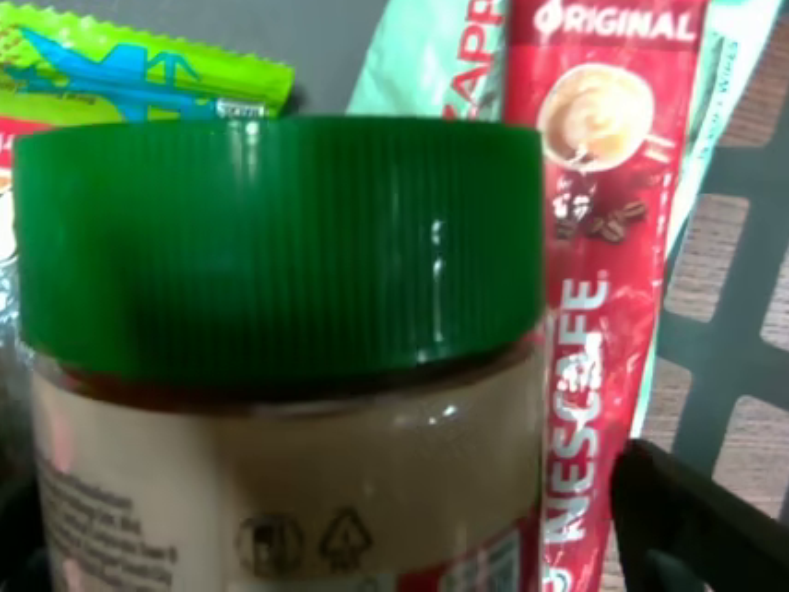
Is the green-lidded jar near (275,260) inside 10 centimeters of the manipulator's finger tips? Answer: yes
